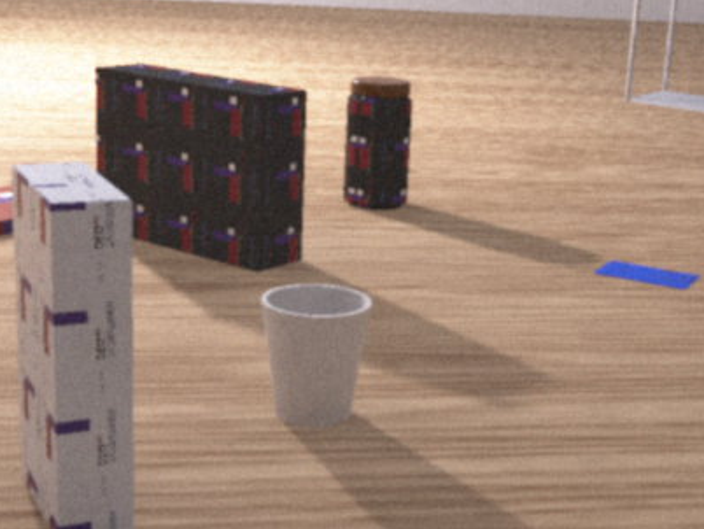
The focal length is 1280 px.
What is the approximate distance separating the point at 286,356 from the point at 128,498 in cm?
16.8

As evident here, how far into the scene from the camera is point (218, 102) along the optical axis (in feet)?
3.664

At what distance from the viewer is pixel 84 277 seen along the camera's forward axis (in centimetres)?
60.6

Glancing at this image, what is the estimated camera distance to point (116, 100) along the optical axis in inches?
47.08

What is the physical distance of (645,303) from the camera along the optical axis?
108.7 centimetres

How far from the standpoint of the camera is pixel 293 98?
1117mm

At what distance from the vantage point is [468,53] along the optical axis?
294.8 cm

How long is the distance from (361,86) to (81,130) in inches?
21.68

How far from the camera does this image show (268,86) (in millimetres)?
1137

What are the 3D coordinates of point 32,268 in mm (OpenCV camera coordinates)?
(-157, 2, 641)

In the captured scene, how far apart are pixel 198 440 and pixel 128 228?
8.01 inches

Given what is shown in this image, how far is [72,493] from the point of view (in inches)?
24.89

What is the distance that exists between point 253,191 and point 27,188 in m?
0.481

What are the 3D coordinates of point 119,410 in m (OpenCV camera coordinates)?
(-0.113, 0.071, 0.631)

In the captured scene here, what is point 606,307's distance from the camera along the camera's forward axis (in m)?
1.072

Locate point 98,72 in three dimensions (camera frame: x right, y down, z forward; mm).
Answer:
(-233, -177, 1204)

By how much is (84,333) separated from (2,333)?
353 millimetres
